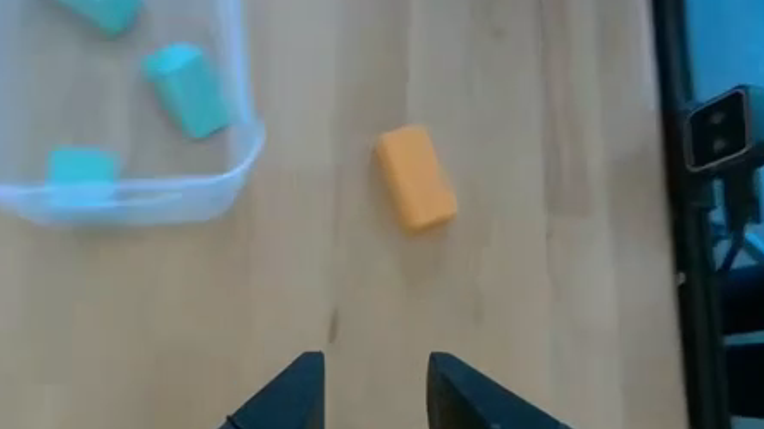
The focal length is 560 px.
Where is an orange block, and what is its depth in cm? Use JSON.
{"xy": [416, 179], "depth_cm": 34.0}
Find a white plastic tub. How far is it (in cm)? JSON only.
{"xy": [38, 90], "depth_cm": 32.1}
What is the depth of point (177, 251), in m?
0.317
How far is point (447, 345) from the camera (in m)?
0.336
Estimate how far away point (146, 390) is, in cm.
29.8
